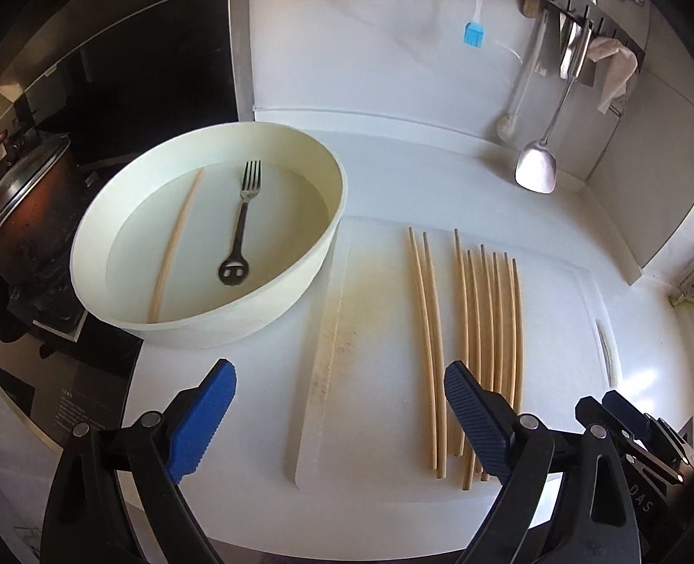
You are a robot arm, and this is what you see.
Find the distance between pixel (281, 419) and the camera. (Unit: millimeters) 189 mm from the camera.
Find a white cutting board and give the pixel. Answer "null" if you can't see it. (377, 346)
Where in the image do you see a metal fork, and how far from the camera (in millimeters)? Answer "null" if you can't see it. (243, 219), 266 mm
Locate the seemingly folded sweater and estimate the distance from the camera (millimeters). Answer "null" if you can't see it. null
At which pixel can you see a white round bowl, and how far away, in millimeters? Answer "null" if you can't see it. (250, 319), 187 mm
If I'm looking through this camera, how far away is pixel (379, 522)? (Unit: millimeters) About 146 mm.
